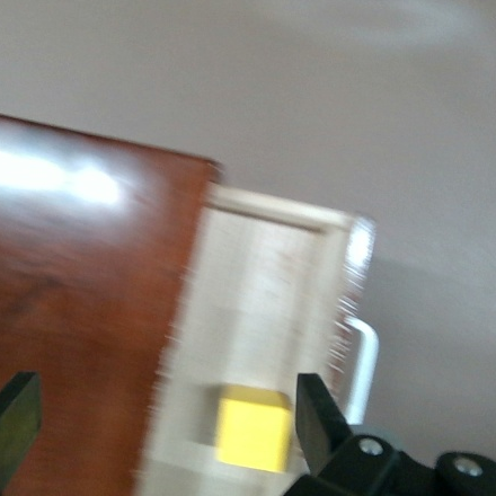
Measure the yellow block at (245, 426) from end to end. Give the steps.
Actual span ≈ 5.7 cm
Opposite edges: (218, 422), (289, 433)
Span in pixels = √((289 - 218)² + (433 - 422)²) = 72 px
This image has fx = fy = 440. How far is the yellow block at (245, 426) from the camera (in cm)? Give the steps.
Distance from the camera = focal length × actual span / span in pixels = 440 × 5.7 / 72 = 34.8 cm
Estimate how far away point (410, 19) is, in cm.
51.7
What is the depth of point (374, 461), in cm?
10.0
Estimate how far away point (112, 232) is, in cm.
32.0
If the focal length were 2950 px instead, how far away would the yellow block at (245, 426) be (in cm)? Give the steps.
Distance from the camera = focal length × actual span / span in pixels = 2950 × 5.7 / 72 = 233.5 cm
